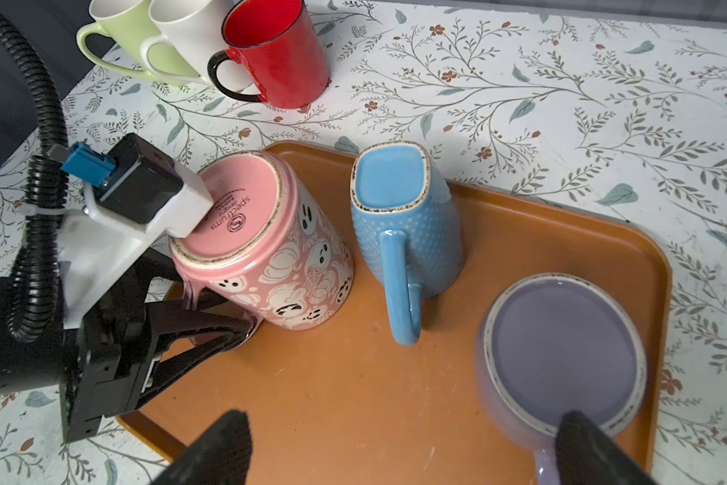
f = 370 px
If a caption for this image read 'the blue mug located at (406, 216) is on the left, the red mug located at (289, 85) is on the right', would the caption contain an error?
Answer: yes
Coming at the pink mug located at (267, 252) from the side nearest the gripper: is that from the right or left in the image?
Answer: right
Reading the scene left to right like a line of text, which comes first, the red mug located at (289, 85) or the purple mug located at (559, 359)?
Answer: the red mug
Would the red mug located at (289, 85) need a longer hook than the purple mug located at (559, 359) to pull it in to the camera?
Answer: yes
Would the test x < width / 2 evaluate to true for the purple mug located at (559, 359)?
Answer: no
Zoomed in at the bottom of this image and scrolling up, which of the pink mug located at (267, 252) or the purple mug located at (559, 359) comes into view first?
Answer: the purple mug
